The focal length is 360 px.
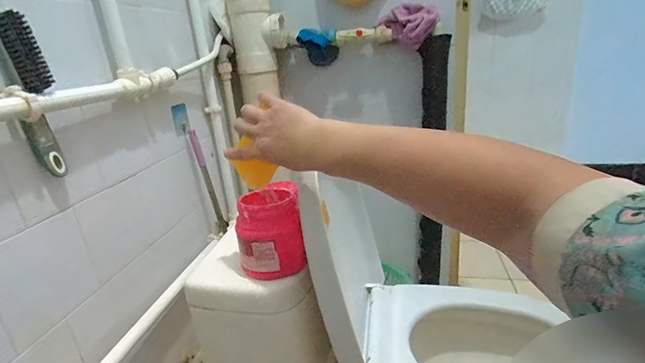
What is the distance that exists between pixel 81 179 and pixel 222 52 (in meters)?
0.54

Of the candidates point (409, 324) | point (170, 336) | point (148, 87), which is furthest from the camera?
point (170, 336)

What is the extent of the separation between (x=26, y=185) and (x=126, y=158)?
0.20 meters

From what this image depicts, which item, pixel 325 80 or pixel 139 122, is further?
pixel 325 80

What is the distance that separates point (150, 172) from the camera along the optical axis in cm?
74.0

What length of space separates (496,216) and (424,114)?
34.28 inches

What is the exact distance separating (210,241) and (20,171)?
498 mm

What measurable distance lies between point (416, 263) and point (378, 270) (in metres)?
0.48

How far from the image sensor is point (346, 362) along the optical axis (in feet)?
1.67

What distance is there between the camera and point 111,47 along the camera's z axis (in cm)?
61.4

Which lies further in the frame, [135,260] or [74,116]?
[135,260]

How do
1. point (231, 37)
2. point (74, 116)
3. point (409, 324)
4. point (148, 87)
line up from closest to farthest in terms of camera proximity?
point (74, 116)
point (148, 87)
point (409, 324)
point (231, 37)

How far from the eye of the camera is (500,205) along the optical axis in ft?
1.03

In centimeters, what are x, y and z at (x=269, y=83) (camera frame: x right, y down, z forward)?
(-15.6, -28.6, 106.8)

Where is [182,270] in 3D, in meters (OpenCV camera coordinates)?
(-0.323, 0.204, 0.815)

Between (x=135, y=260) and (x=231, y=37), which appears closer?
(x=135, y=260)

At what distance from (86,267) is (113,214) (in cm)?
10.6

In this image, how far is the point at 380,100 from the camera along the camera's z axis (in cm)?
112.9

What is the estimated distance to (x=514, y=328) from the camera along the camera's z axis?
0.75 metres

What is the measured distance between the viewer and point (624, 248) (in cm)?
22.1

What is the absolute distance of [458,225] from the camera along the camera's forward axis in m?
0.34

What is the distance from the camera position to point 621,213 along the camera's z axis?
0.23 metres

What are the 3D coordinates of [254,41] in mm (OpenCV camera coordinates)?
(-187, -383, 1000)
